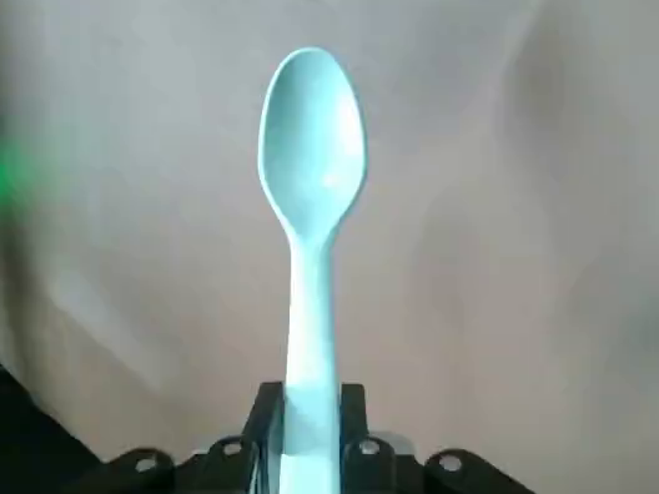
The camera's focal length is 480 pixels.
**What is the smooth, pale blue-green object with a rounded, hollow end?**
It is a spoon.

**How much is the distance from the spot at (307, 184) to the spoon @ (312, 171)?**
4 mm

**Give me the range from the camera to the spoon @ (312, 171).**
146 mm

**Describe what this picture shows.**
A black gripper holds a pale turquoise spoon upright in front of a blurry, plain greyish-beige background, with a green glow at the left edge.

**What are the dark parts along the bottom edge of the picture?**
They are the black jaws and linkages of a gripper, with round metal fasteners.

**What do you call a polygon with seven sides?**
A seven-sided polygon is called a heptagon.

